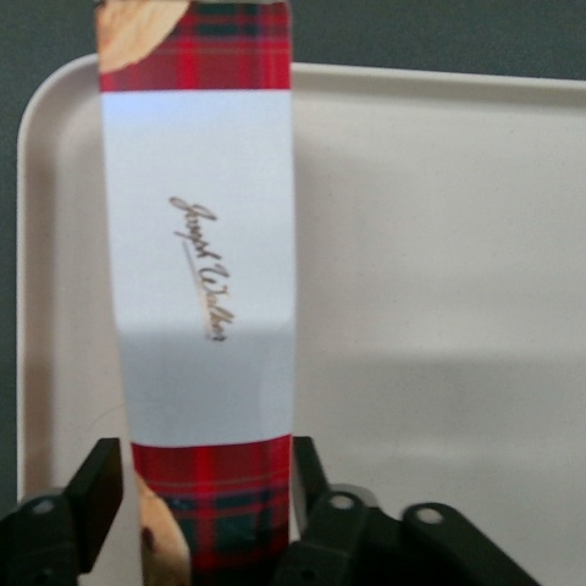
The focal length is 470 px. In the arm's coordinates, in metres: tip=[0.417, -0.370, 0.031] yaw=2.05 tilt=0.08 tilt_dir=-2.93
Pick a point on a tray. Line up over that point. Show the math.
Tray: pixel (460, 195)
Going straight down, the gripper lands at: (200, 450)
Error right in the picture ≈ 0.099 m
Error up in the picture ≈ 0.088 m
Picture right, in the arm's axes = (cos(yaw), sin(yaw)) = (cos(2.05), sin(2.05)) = (-0.461, 0.887)
Picture up, in the arm's axes = (-sin(yaw), cos(yaw)) = (-0.887, -0.461)
Move = error right * picture right + error up * picture up = 0.099 * (-0.461, 0.887) + 0.088 * (-0.887, -0.461) = (-0.124, 0.047) m
Goal = tip + move = (0.417, -0.370) + (-0.124, 0.047) = (0.293, -0.323) m
Length of the move = sqrt((-0.124)^2 + 0.047^2) = 0.133 m
Lined up before the move (within 0.02 m)? 0.133 >= 0.02, so no
